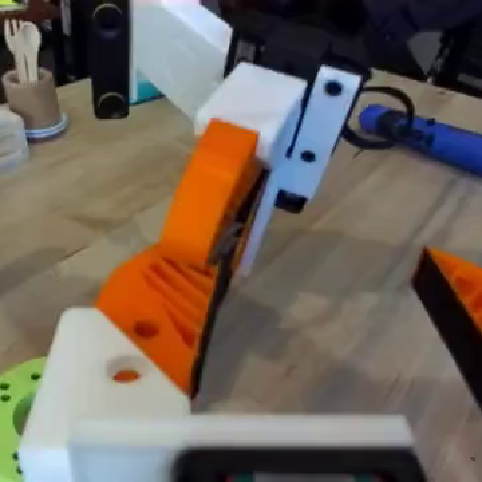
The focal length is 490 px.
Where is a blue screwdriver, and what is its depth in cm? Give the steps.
Pixel: (466, 149)
Edge pixels: (444, 161), (455, 127)
Span in pixels = √((455 − 444)² + (161 − 127)²) = 36 px
Actual span ≈ 4.3 cm
Depth = focal length × actual span ÷ span in pixels = 490 × 4.3 ÷ 36 = 58.5 cm
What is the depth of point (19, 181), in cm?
52.1
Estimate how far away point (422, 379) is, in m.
0.35
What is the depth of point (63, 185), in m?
0.52
